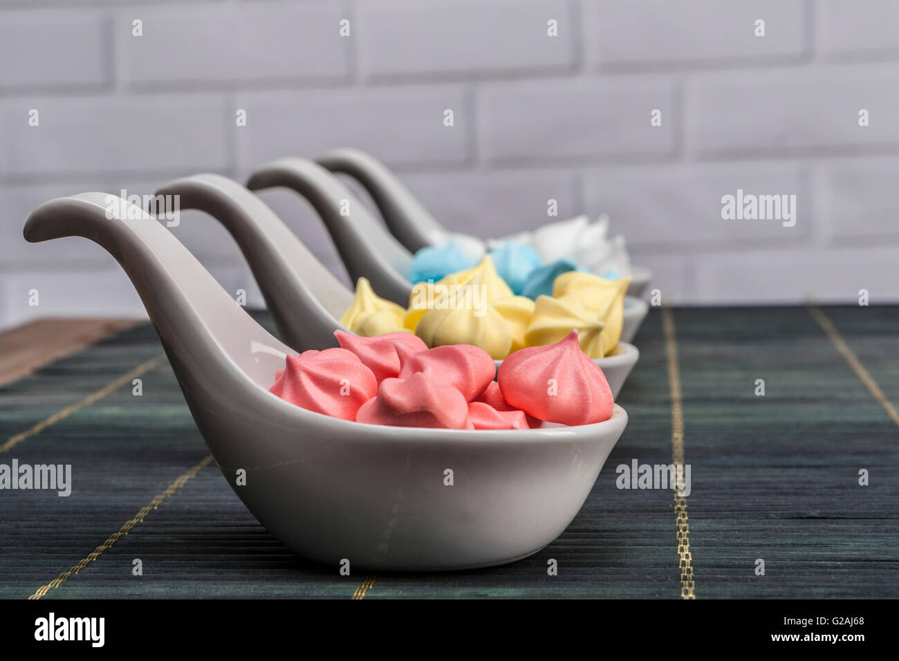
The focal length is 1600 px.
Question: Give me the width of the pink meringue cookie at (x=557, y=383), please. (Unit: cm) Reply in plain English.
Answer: Side to side, the width of the pink meringue cookie at (x=557, y=383) is about 2.5 centimeters.

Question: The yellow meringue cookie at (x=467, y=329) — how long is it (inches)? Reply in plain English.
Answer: Measured end to end, the yellow meringue cookie at (x=467, y=329) is approximately 0.9 inches.

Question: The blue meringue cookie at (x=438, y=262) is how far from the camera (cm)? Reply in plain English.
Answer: The camera is separated from the blue meringue cookie at (x=438, y=262) by 51.4 centimeters.

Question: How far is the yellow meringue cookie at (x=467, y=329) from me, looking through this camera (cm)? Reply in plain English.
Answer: From the lens, the yellow meringue cookie at (x=467, y=329) is about 38.8 centimeters away.

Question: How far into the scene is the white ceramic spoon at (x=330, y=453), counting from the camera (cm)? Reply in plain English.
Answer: The distance from the camera to the white ceramic spoon at (x=330, y=453) is 32.5 centimeters.

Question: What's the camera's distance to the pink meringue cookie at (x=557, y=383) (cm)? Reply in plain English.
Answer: The range from the camera to the pink meringue cookie at (x=557, y=383) is 33.2 centimeters.

